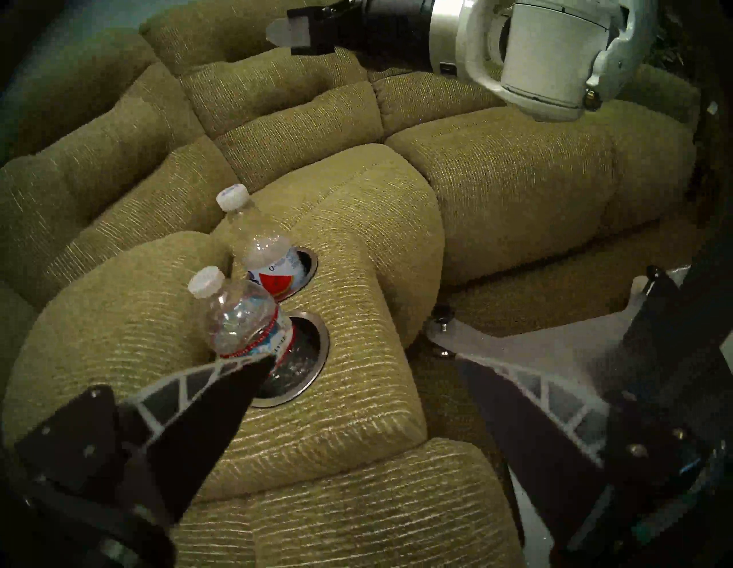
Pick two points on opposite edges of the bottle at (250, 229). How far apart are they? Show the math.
Physical span ≈ 13.5 cm
Edge pixels: (224, 190), (289, 289)
Span in the image = √((289 - 224)² + (289 - 190)²) = 118 px
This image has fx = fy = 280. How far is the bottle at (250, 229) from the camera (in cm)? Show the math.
Depth = focal length × physical span / span in the image = 280 × 13.5 / 118 = 32.0 cm
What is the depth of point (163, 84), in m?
0.618
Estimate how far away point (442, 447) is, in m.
0.250
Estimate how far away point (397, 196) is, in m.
0.622
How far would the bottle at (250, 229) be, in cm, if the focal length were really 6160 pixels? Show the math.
Depth = focal length × physical span / span in the image = 6160 × 13.5 / 118 = 704.7 cm
